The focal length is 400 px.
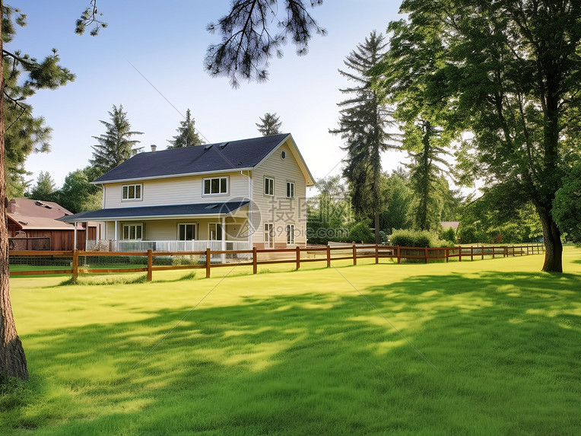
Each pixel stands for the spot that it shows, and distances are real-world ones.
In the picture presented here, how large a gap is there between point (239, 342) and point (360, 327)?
234 centimetres

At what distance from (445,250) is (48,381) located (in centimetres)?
2658

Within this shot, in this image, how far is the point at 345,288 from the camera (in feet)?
42.8

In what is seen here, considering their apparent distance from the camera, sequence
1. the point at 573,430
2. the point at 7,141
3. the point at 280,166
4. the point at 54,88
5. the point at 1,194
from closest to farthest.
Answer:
the point at 573,430 < the point at 1,194 < the point at 54,88 < the point at 7,141 < the point at 280,166

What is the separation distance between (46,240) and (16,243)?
2087mm

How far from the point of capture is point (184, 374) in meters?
4.96

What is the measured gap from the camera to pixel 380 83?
67.8ft

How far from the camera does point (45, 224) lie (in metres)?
35.9

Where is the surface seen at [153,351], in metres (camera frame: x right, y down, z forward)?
(-2.01, 1.97, 5.92)

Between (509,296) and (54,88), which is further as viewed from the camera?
(54,88)

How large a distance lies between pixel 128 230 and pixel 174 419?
95.5 feet

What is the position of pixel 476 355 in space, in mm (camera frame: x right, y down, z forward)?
(2664, 1973, 5838)

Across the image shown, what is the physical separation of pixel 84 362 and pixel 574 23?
1968cm

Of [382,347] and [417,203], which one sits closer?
[382,347]

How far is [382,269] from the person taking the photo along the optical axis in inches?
800

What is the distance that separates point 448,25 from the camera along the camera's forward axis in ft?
62.8

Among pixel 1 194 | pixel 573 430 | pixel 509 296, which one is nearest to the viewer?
pixel 573 430

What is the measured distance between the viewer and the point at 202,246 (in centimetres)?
2447

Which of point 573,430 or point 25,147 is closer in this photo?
point 573,430

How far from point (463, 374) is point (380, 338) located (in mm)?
1760

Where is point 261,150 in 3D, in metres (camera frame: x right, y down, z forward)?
(-2.04, -4.71, 28.10)

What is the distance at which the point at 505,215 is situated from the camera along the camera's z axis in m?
18.8

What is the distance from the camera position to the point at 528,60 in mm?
18020
